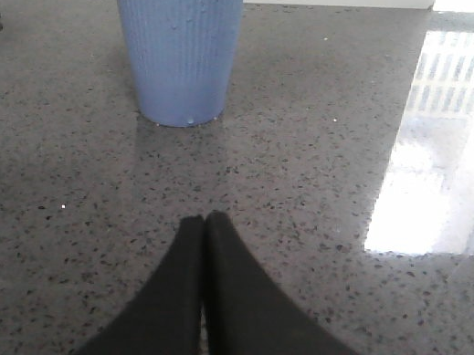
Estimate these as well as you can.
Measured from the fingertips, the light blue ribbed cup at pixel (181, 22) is 15 centimetres away.
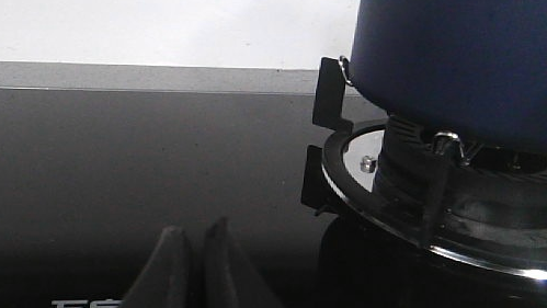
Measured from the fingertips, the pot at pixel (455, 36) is 18 centimetres away.
